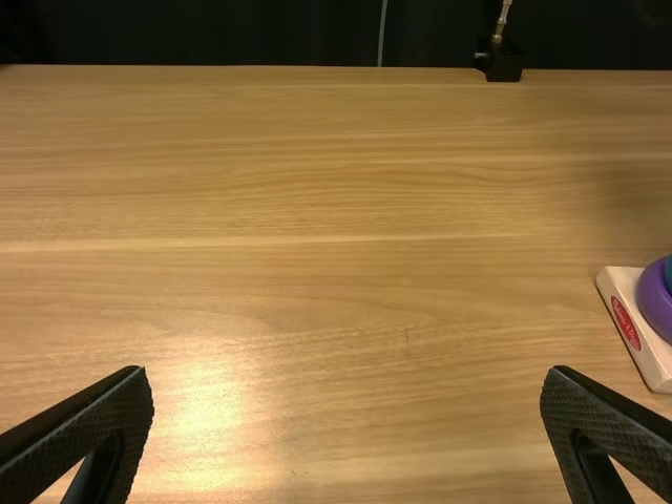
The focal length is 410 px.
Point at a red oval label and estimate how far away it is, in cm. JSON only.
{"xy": [622, 314], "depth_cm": 25.1}
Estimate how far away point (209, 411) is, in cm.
21.1
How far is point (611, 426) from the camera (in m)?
0.06
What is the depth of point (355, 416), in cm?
21.2
